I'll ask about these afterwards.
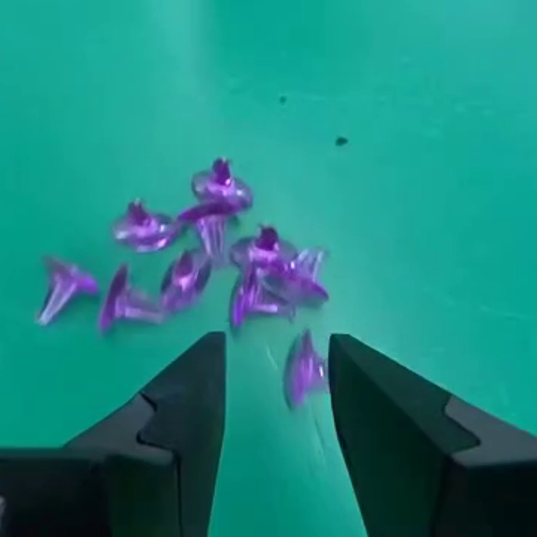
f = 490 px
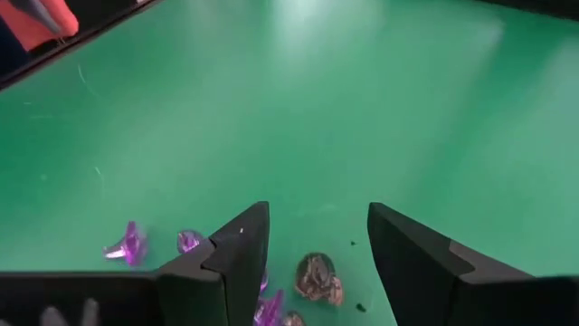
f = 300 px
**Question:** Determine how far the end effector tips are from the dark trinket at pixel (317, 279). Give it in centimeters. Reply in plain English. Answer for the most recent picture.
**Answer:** Distance is 4.8 cm.

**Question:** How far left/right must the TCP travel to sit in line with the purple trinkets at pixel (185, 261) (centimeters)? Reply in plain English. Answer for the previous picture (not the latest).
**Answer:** 2.8 cm left.

